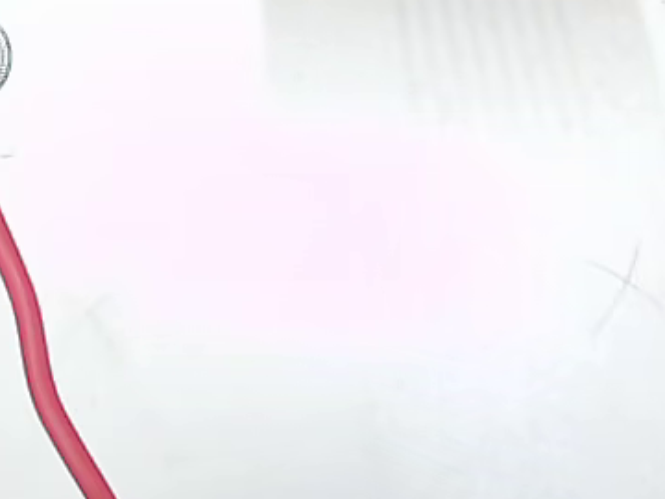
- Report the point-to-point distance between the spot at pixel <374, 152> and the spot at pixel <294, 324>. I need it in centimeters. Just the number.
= 4.2
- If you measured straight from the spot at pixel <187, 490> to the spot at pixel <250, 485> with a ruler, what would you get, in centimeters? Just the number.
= 1.2
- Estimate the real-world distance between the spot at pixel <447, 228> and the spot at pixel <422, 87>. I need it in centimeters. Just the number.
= 3.5
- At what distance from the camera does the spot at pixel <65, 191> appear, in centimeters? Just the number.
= 26.8
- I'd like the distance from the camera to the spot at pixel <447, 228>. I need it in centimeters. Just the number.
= 26.6
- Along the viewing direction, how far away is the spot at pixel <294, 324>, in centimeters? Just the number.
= 25.7
